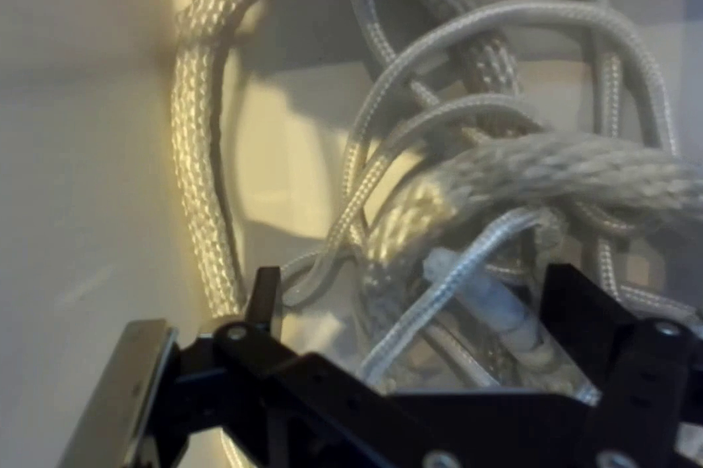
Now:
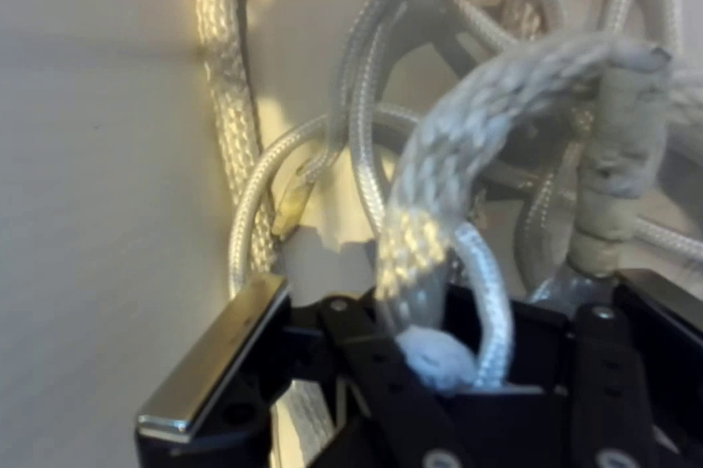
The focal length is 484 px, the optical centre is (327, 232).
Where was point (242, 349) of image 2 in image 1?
on the gripper
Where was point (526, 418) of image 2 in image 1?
on the gripper
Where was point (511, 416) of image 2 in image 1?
on the gripper
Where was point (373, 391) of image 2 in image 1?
on the gripper
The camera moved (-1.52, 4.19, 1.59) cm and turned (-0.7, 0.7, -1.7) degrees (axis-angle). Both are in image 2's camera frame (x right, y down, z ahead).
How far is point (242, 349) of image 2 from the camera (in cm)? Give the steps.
Same point in image 1: it moves with the camera, so can't triangulate
Depth by eye ≈ 10.5 cm
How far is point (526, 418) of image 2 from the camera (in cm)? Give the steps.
Same point in image 1: it moves with the camera, so can't triangulate
Depth by eye ≈ 8.8 cm
